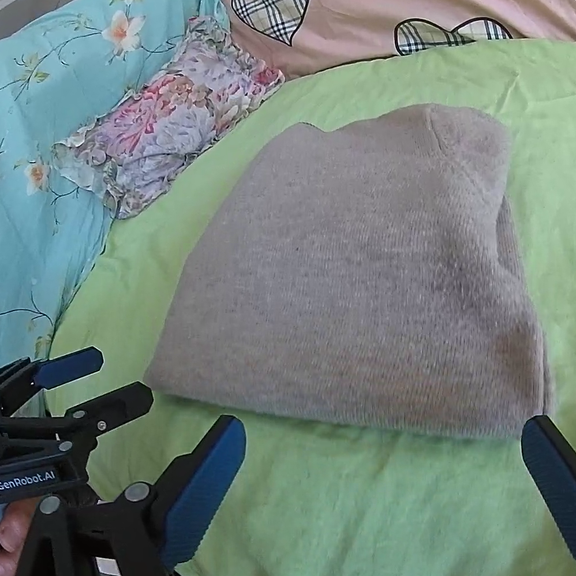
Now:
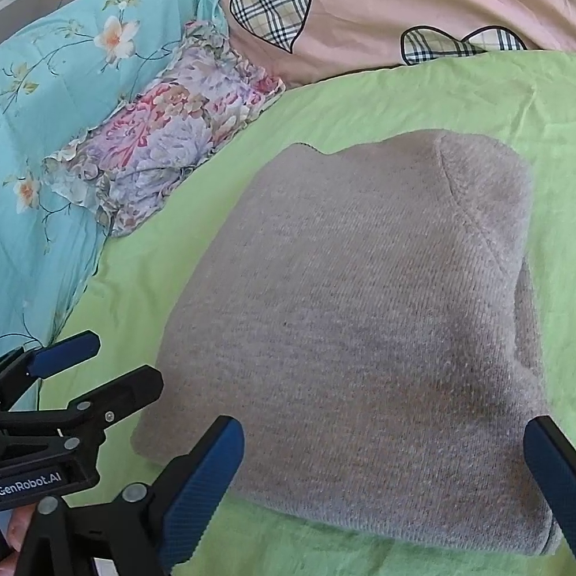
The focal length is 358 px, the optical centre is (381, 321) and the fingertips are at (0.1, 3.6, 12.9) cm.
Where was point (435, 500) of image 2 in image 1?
[434, 385]
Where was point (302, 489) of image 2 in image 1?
[310, 386]
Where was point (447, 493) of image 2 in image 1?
[445, 380]
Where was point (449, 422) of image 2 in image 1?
[444, 319]
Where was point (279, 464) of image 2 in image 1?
[289, 367]
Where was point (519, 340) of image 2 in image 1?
[501, 251]
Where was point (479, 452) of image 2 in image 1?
[472, 344]
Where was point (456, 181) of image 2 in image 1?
[444, 140]
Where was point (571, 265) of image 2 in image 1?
[549, 213]
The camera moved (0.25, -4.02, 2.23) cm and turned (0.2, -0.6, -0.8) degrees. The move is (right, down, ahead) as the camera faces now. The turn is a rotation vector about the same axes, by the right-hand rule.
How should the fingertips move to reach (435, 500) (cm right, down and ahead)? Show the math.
Match in image 1: (434, 385)
Lens distortion: too large to triangulate
Depth by eye ≈ 12.2 cm
Right of the camera ≈ 2.0 cm
Down from the camera ≈ 6.8 cm
From the fingertips = (right, down, depth) - fingertips = (2.0, 6.8, 12.2) - (0.1, 3.6, 12.9) = (1.9, 3.2, -0.7) cm
Is that point where the fingertips would close? no
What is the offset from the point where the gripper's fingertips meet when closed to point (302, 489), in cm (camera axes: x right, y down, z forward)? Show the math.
Match in image 1: (310, 386)
Lens distortion: too large to triangulate
Depth by eye ≈ 13.3 cm
Right of the camera ≈ -3.3 cm
Down from the camera ≈ 6.9 cm
From the fingertips = (right, down, depth) - fingertips = (-3.3, 6.9, 13.3) - (0.1, 3.6, 12.9) = (-3.4, 3.3, 0.4) cm
Is that point where the fingertips would close? no
